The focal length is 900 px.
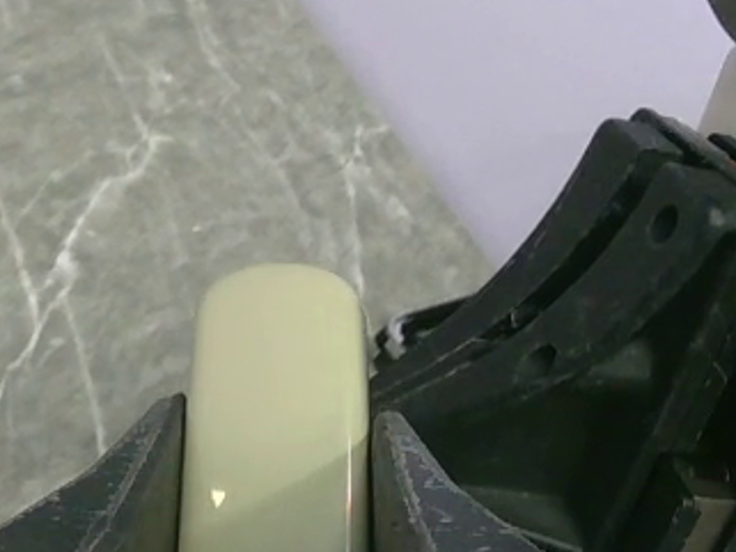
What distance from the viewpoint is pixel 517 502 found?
18.5 centimetres

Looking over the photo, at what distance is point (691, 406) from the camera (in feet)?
0.536

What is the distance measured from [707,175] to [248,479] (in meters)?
0.097

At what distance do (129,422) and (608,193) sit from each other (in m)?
0.361

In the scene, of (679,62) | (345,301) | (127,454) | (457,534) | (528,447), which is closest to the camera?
(457,534)

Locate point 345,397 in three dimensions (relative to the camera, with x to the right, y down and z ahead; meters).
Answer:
(-0.004, 0.018, 0.134)

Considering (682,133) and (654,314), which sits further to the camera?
(682,133)

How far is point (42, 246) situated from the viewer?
1.678ft

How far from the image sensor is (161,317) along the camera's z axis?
0.532 meters

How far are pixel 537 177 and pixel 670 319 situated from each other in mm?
629

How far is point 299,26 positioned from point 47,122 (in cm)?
31.3

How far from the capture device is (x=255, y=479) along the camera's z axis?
0.414ft

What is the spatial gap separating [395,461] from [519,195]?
2.263 ft

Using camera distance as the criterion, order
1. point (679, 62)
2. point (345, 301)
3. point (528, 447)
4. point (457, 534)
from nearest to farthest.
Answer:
point (457, 534), point (345, 301), point (528, 447), point (679, 62)

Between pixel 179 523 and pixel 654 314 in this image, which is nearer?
pixel 179 523

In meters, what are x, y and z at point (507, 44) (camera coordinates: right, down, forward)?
(0.116, -0.192, 0.765)

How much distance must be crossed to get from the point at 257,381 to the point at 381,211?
23.51 inches

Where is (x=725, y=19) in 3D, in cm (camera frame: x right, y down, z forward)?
(7.1, -5.1, 18.4)

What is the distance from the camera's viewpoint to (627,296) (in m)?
0.159

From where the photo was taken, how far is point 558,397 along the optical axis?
0.169 meters

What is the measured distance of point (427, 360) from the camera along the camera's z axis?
7.45 inches

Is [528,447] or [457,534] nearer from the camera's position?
[457,534]

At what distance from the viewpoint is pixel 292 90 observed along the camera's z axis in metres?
0.752
